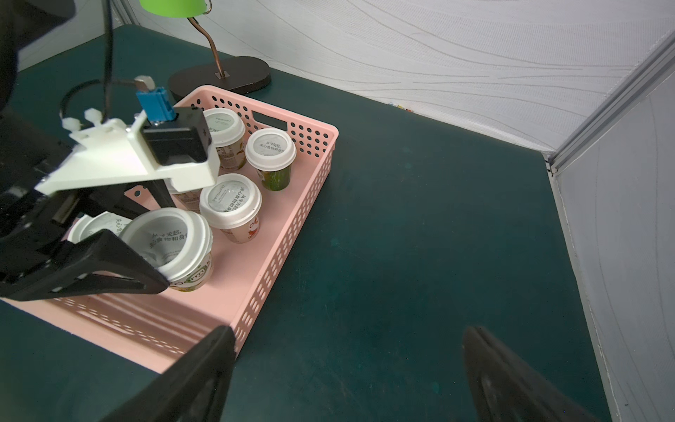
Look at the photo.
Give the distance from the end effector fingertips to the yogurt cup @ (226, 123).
0.375 meters
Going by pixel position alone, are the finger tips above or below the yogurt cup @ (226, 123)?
below
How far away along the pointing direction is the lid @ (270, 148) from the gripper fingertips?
0.295 meters
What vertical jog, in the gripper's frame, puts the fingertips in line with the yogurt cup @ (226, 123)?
0.030 meters up
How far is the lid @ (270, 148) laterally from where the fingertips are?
0.115 meters to the left
